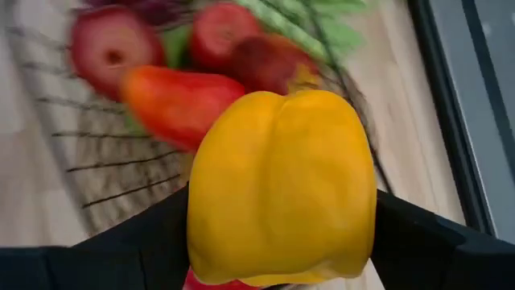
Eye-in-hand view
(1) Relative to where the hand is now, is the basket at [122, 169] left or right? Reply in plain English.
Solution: Pretty sure it's left.
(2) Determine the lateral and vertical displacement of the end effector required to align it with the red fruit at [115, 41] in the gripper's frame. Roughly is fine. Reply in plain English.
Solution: Correction is 120 mm to the left and 61 mm up.
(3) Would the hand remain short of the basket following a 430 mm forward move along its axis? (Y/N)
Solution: N
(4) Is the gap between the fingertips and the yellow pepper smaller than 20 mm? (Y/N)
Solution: N
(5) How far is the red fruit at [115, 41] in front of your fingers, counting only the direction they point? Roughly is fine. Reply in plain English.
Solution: Around 121 mm forward.
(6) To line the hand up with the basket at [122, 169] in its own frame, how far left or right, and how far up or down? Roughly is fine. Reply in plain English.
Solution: In the gripper's frame, pointing the fingers straight at the basket at [122, 169] calls for a shift of 170 mm to the left and 79 mm down.
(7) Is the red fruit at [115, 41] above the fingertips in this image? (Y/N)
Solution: Y.
